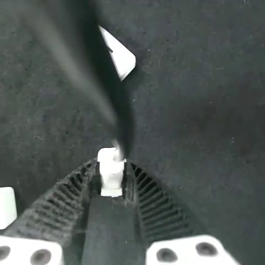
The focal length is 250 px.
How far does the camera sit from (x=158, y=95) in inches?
8.17

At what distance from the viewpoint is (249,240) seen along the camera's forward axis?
0.219 meters

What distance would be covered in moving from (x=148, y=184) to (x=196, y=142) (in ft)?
0.369

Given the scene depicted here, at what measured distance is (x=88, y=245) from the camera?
22.0 centimetres

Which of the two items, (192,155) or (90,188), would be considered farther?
(192,155)

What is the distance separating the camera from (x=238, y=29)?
202 mm

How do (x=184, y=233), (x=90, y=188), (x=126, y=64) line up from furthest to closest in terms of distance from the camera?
1. (x=126, y=64)
2. (x=90, y=188)
3. (x=184, y=233)

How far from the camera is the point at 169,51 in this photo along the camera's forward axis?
0.204 m

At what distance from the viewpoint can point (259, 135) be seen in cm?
21.0

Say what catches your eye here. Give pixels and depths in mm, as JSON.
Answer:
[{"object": "small white plug", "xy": [112, 174], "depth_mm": 124}]

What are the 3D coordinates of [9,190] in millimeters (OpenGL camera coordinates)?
(-105, -50, -212)

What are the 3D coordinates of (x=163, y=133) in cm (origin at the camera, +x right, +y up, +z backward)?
(2.6, -0.1, -21.0)

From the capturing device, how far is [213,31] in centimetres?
20.3

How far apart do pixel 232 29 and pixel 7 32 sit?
18.2 cm

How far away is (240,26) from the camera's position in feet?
0.663

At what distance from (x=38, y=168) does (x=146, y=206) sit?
145 mm

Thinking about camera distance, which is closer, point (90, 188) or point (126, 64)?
point (90, 188)
